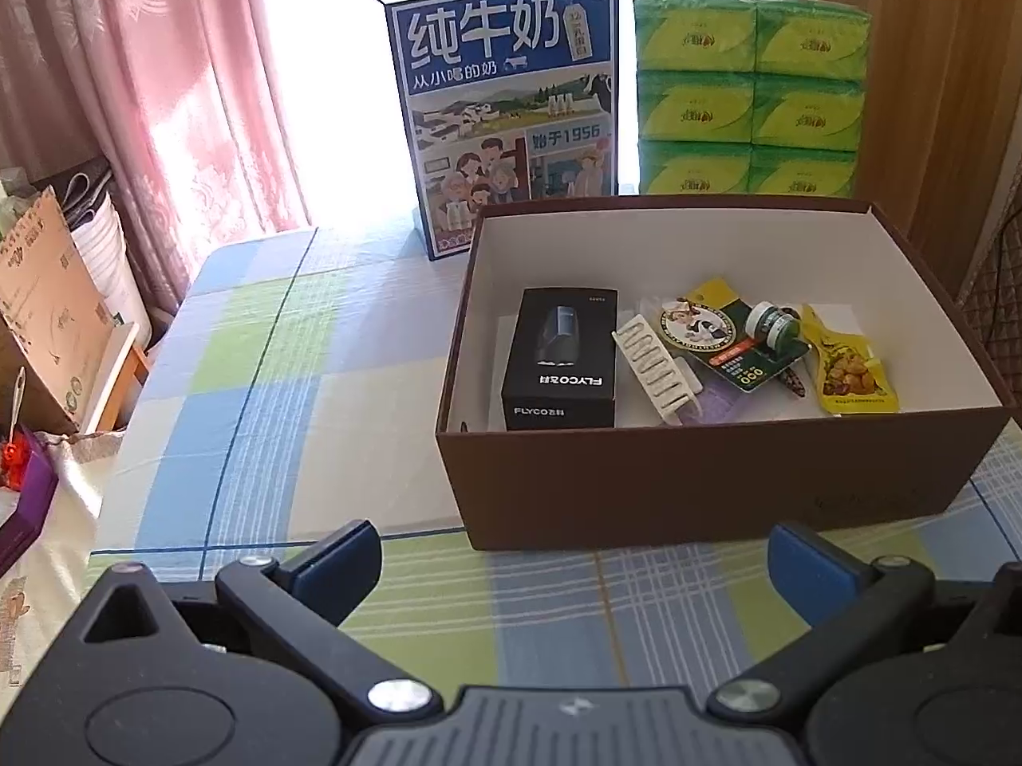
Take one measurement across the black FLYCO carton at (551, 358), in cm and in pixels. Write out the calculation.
Real size ≈ 7.8 cm
Edges: (509, 358), (613, 360)
Apparent size = √((613 - 509)² + (360 - 358)²) = 104 px
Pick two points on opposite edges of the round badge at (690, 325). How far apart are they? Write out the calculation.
Real size ≈ 6.3 cm
Edges: (661, 316), (734, 339)
Apparent size = √((734 - 661)² + (339 - 316)²) = 77 px
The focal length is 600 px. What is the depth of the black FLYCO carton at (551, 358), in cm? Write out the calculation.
Distance from the camera = focal length × real size / apparent size = 600 × 7.8 / 104 = 45.0 cm
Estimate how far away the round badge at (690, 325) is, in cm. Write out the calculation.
Distance from the camera = focal length × real size / apparent size = 600 × 6.3 / 77 = 49.1 cm
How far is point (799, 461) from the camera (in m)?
0.316
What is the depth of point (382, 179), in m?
1.501
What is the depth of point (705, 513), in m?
0.351
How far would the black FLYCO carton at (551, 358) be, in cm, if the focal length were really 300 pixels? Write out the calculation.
Distance from the camera = focal length × real size / apparent size = 300 × 7.8 / 104 = 22.5 cm
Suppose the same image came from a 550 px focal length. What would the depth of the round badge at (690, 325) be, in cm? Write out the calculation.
Distance from the camera = focal length × real size / apparent size = 550 × 6.3 / 77 = 45.0 cm
